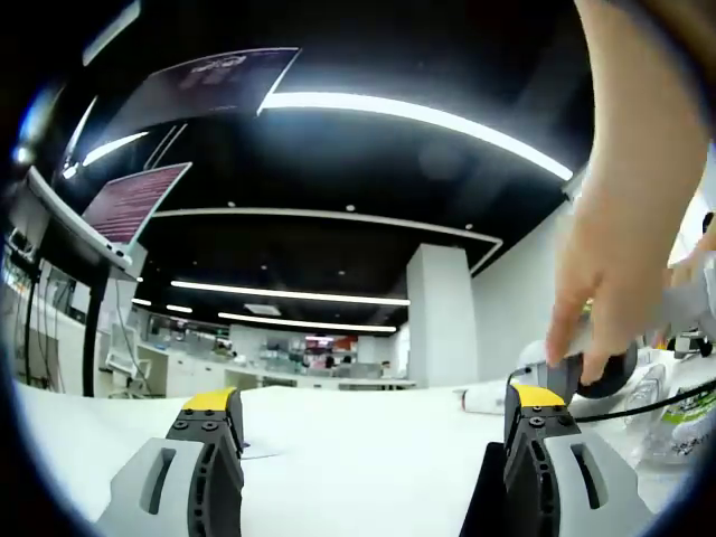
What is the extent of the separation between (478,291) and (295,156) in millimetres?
3436

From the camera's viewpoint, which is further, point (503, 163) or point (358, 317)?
point (358, 317)

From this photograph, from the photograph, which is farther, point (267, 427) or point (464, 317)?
point (464, 317)

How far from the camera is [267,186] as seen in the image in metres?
2.31

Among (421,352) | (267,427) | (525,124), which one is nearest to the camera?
(267,427)

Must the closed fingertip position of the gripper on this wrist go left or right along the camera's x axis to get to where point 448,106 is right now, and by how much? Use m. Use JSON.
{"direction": "right", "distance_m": 0.646}

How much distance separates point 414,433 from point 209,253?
4067 millimetres

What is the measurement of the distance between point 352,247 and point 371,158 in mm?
1450

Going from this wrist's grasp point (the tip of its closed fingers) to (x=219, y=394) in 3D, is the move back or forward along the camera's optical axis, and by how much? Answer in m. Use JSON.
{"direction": "back", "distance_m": 0.039}

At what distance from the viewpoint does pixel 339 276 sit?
3978mm

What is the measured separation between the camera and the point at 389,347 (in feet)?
17.40

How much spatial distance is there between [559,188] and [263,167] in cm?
343.4

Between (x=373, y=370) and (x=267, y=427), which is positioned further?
(x=373, y=370)

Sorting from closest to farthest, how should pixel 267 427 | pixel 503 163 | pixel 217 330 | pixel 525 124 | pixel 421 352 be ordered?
pixel 267 427 < pixel 525 124 < pixel 503 163 < pixel 421 352 < pixel 217 330

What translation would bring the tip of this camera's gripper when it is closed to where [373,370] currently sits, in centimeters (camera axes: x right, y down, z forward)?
(4.9, 87.9, 221.9)

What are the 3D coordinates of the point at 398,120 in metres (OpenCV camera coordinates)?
(0.260, -1.382, 1.690)

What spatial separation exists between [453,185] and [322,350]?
4.21m

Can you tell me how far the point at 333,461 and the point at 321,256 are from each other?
3.42 m

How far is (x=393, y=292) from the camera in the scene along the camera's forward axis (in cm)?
450.9

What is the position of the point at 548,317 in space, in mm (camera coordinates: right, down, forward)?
(2113, 422, 2175)

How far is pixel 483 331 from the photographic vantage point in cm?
343.5

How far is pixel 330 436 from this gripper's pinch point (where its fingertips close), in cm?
20.2

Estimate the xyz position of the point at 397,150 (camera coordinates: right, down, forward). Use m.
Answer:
(0.273, -1.225, 1.976)

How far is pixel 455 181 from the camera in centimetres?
225.3

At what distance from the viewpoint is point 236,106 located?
4.438 ft

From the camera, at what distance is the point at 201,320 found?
4.87 metres

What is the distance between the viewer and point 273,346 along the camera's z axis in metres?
4.90
